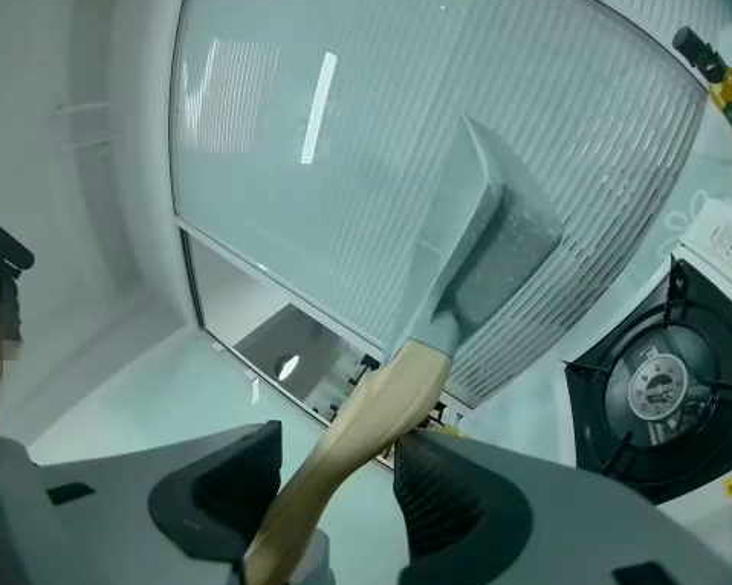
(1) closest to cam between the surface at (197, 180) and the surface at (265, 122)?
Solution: surface at (265, 122)
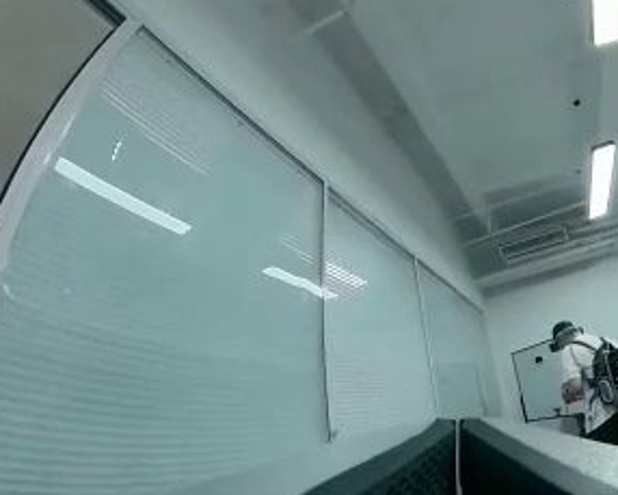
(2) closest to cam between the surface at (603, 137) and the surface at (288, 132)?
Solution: surface at (288, 132)
